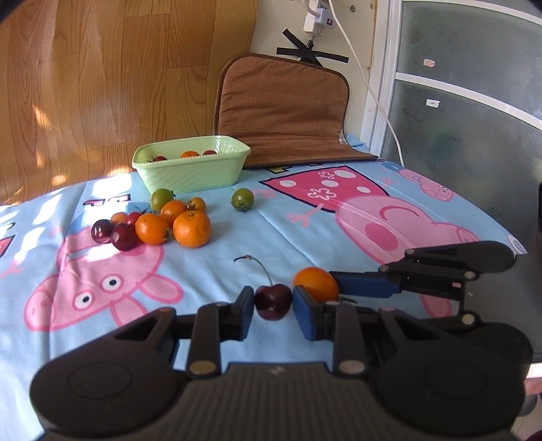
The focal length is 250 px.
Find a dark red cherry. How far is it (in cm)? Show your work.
Location: (273, 301)
Endpoints: (271, 285), (276, 320)
Size in pixels = √((276 - 271)² + (320 - 285)²) = 35 px
Actual size ≈ 2.1 cm
Depth = focal length × actual size / size in pixels = 250 × 2.1 / 35 = 15.0 cm
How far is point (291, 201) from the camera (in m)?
0.332
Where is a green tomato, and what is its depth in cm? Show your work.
Location: (242, 198)
Endpoints: (237, 210), (248, 189)
Size in pixels = √((248 - 237)² + (210 - 189)²) = 24 px
Actual size ≈ 2.8 cm
Depth = focal length × actual size / size in pixels = 250 × 2.8 / 24 = 29.2 cm
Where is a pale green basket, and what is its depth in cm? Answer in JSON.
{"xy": [191, 164], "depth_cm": 30.8}
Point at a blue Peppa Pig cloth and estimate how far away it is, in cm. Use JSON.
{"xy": [373, 217], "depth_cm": 31.1}
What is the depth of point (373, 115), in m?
0.684
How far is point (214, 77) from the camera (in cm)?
44.5
